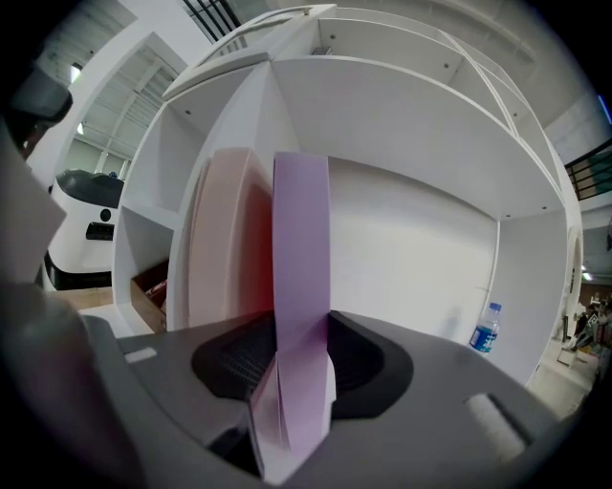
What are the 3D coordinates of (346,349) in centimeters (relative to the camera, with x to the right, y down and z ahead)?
(2.3, 6.0, 6.9)

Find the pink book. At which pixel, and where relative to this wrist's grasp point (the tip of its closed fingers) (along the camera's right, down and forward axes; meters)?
(221,244), offset (-0.053, -0.052, -0.012)

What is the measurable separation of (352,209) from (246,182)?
30.6 centimetres

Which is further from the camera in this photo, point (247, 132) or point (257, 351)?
point (247, 132)

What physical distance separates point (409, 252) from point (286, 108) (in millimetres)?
423

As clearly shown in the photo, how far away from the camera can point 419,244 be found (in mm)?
318

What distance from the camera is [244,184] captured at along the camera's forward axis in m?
0.101

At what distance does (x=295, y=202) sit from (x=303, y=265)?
0.042 metres

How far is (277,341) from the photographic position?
0.290ft

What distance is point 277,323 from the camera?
8.9cm

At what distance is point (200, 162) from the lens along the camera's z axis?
113 mm

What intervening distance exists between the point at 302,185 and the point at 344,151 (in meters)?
0.289

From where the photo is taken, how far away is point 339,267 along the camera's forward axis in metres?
0.354

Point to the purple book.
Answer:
(300, 240)

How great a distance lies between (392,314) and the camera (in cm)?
32.0

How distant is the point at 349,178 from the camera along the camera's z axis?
35.9 centimetres

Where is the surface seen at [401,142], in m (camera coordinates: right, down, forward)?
(0.184, -0.191, 0.214)

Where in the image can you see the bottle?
(486, 337)

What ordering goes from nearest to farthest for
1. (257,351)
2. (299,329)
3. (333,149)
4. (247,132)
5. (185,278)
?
1. (257,351)
2. (299,329)
3. (185,278)
4. (247,132)
5. (333,149)

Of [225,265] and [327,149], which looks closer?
[225,265]
